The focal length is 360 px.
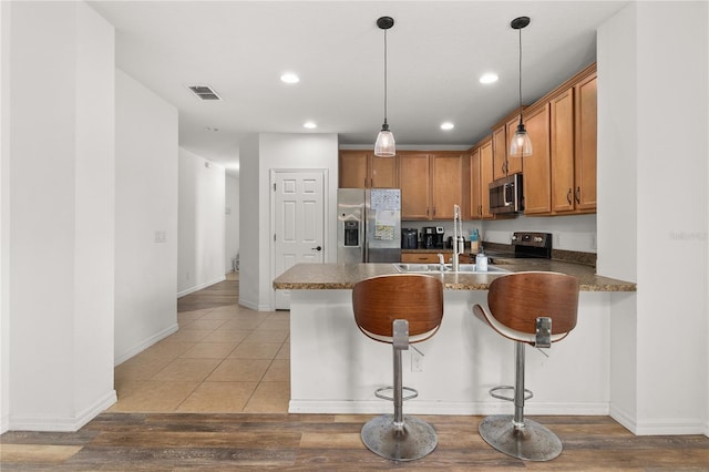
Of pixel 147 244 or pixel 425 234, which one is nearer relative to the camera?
pixel 147 244

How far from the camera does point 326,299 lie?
7.91 feet

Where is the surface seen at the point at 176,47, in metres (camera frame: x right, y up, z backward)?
(-1.36, 1.45, -2.75)

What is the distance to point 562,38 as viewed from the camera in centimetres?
262

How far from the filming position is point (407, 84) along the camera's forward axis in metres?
3.45

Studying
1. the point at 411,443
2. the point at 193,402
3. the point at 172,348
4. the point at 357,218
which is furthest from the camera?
the point at 357,218

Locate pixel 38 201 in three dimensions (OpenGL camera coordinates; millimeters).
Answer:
(-1896, 209, -2152)

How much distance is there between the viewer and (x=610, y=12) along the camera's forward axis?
2297 mm

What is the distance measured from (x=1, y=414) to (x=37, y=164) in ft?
4.92

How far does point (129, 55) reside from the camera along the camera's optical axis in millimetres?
2918

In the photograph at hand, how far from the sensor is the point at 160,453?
1.96m

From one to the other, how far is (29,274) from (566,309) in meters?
3.06

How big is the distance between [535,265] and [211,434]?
106 inches

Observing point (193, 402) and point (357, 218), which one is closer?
point (193, 402)

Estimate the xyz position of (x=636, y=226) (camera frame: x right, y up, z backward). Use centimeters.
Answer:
(167, 6, -212)

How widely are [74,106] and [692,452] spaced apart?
4052 millimetres

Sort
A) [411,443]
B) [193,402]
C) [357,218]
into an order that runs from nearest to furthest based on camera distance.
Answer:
[411,443] < [193,402] < [357,218]

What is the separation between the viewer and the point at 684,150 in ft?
6.94

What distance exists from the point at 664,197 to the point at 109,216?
351 cm

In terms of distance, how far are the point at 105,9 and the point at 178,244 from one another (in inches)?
180

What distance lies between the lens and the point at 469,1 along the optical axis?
222 cm

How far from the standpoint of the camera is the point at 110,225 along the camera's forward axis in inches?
96.9

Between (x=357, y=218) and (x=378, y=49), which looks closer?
(x=378, y=49)
